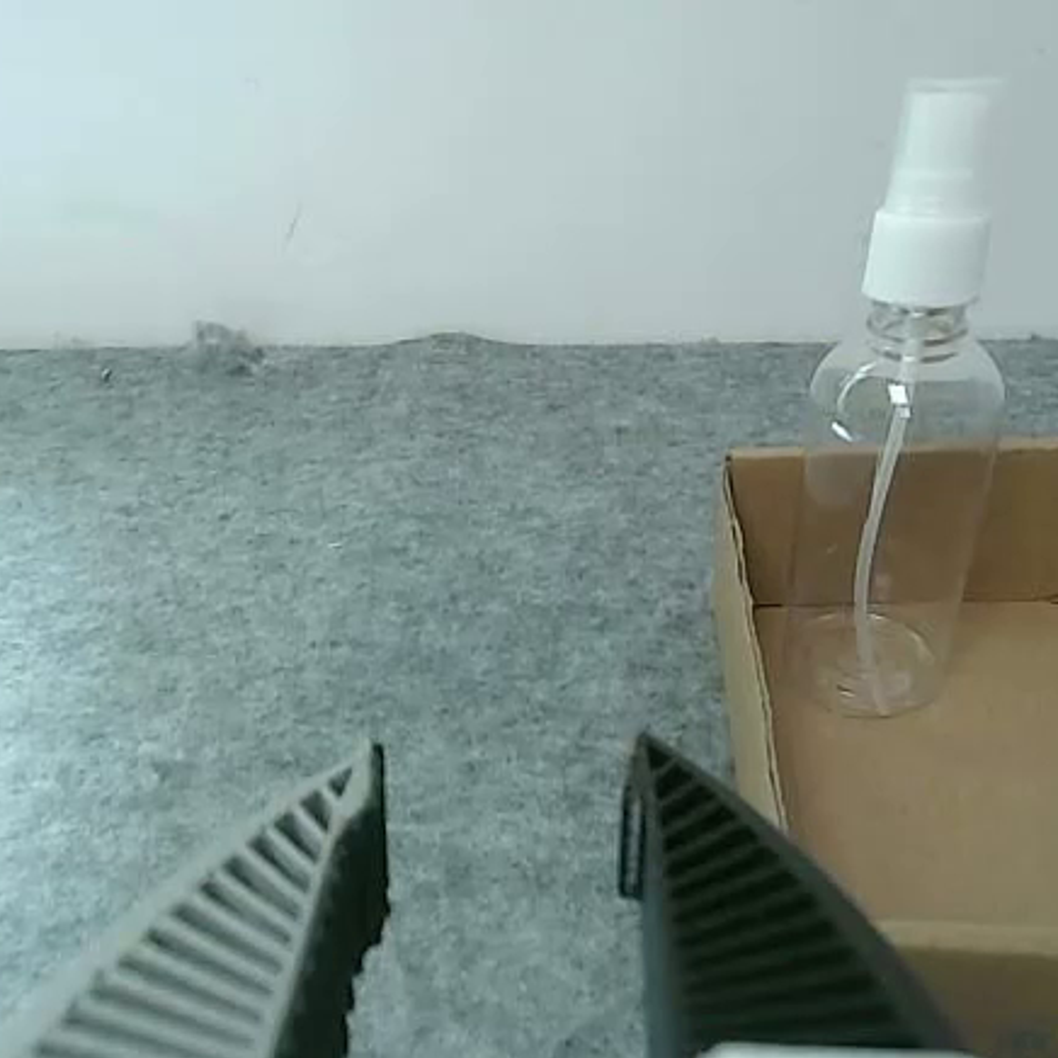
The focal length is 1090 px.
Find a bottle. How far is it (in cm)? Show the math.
Position in the image: (903, 418)
Edge pixels: (866, 714), (945, 83)
Apparent size = √((945 − 866)² + (714 − 83)²) = 636 px
Real size ≈ 17.1 cm
Distance from the camera = focal length × real size ÷ apparent size = 1090 × 17.1 ÷ 636 = 29.3 cm
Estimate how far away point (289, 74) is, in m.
0.520
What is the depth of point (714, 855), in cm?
10.5
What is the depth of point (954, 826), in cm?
29.1
